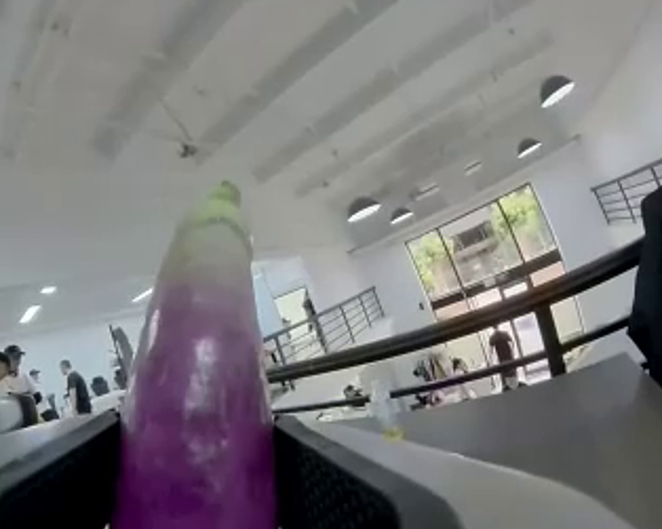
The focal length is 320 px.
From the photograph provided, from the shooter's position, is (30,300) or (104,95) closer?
(104,95)

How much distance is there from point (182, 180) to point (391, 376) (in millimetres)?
6965

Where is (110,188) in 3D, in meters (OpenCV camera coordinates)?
(-2.443, -0.921, 2.988)

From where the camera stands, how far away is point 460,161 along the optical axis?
7095 millimetres

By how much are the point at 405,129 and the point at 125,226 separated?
499.8cm

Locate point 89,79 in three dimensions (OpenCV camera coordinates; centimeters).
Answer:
(-195.1, -171.3, 200.3)

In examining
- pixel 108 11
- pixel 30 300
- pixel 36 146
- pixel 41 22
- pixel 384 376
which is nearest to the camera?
pixel 41 22

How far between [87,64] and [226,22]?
4.094 ft

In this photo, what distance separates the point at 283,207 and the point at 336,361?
5.014 meters

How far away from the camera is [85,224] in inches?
103.25

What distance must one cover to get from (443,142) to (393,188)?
1.500 meters

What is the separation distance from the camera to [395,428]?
1039 mm

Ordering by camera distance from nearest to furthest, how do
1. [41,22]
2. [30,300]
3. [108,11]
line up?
[41,22] < [108,11] < [30,300]

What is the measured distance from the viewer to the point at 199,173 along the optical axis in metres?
4.357

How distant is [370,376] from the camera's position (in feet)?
25.571

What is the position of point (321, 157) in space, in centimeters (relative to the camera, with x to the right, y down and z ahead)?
(-10.1, -188.7, 567.2)

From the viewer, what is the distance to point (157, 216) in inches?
139.05

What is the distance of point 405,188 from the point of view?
764.6 centimetres

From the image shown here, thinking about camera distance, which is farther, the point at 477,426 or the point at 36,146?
the point at 36,146

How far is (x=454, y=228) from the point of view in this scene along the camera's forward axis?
27.993 ft

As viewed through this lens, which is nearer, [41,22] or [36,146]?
[41,22]

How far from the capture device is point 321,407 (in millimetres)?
1575

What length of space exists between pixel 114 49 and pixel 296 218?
475.6 cm
